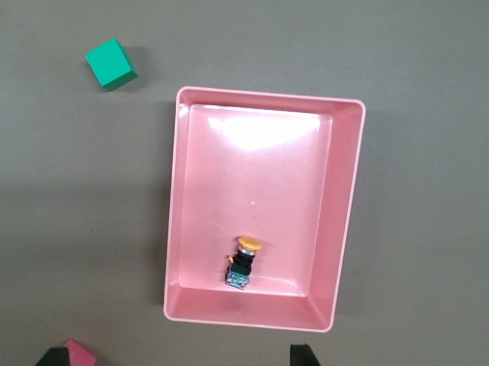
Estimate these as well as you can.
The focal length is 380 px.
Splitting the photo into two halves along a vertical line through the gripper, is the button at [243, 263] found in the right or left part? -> right
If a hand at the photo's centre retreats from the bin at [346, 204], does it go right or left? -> left
